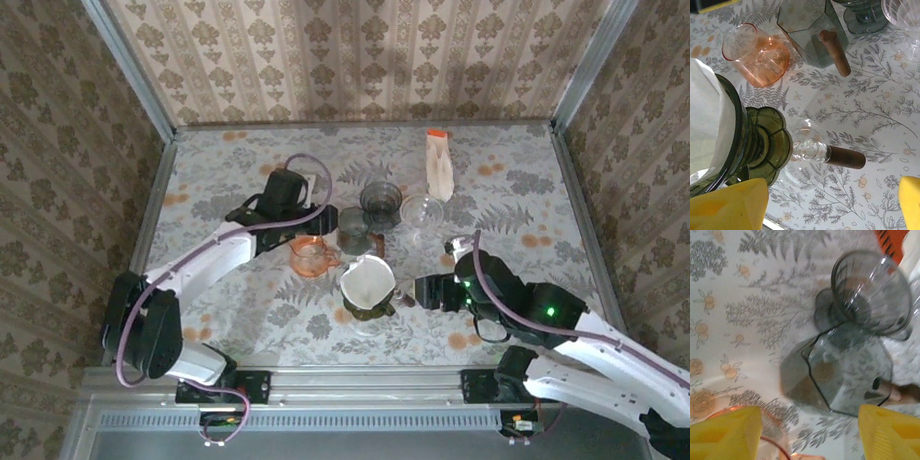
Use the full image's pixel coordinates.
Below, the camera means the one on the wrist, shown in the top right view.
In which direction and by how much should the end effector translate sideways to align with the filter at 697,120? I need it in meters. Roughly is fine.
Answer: 0.12 meters left.
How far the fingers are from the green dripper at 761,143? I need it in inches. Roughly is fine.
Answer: 5 inches.
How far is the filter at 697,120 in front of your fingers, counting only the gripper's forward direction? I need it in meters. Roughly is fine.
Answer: 0.08 meters.
